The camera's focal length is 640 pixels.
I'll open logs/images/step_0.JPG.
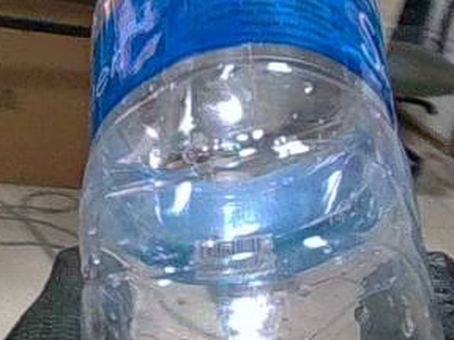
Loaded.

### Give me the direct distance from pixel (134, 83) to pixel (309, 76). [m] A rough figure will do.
0.02

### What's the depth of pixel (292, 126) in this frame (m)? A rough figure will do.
0.08

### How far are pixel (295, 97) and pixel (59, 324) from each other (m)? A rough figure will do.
0.04

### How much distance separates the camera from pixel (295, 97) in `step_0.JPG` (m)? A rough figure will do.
0.08

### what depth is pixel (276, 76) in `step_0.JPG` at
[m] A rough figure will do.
0.08

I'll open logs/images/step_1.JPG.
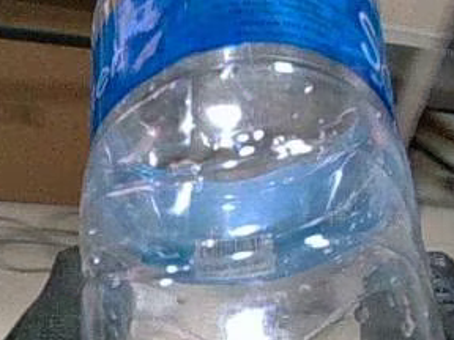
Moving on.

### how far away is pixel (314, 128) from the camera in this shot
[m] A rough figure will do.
0.08

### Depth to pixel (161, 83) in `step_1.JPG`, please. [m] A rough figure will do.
0.08

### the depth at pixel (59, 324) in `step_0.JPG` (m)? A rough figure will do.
0.07

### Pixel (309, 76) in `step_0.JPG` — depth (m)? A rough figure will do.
0.08

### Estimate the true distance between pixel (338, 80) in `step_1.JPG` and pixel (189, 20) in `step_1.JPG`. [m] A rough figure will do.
0.02

